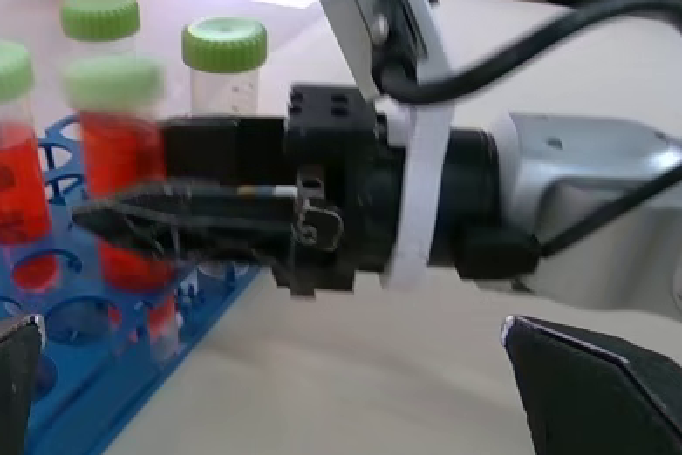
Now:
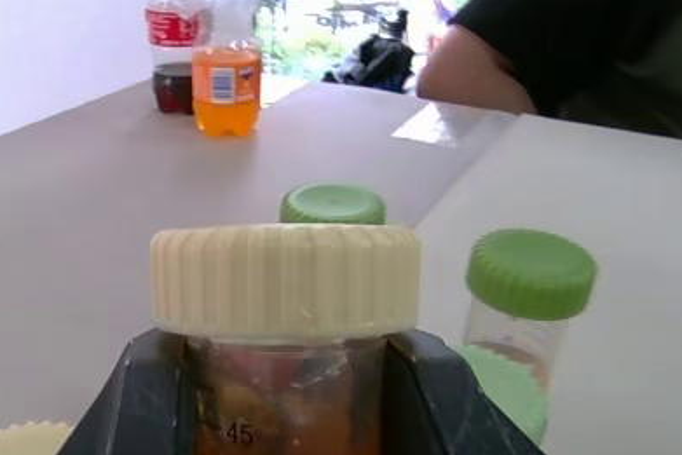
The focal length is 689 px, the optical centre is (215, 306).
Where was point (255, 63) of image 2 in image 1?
out of view
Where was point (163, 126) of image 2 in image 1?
out of view
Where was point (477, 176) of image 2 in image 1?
[318, 31]
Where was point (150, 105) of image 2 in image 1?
out of view
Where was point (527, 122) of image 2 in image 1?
out of view
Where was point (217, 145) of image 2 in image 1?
hidden
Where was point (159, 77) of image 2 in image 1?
out of view
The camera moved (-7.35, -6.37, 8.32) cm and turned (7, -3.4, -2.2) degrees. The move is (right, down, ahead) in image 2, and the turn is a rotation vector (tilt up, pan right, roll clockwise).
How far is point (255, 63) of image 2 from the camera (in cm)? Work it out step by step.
In image 1: out of view, so can't triangulate
Depth ~ 61.6 cm
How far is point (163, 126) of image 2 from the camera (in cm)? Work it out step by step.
In image 1: out of view, so can't triangulate
Depth ~ 66.6 cm
